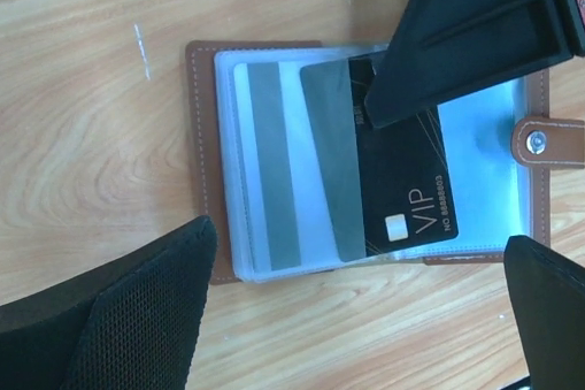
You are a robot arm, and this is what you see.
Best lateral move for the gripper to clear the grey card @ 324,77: right.
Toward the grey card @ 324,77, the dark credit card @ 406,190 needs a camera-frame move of 3.4 centimeters left, 4.7 centimeters up and 0.9 centimeters back.
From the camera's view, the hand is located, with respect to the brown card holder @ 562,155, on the left.
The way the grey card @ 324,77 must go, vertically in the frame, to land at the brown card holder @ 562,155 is down.
